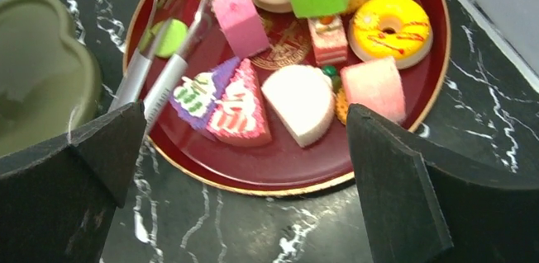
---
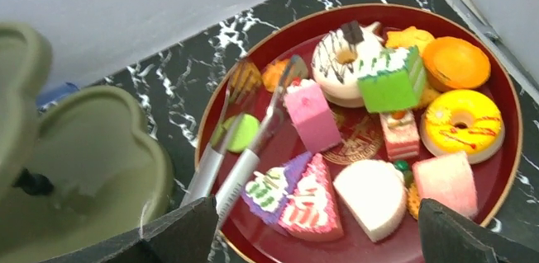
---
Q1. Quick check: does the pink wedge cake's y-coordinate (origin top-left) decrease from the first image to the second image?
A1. No

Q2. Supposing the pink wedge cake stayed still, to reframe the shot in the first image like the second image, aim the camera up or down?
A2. Up

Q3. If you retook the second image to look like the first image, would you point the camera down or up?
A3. Down

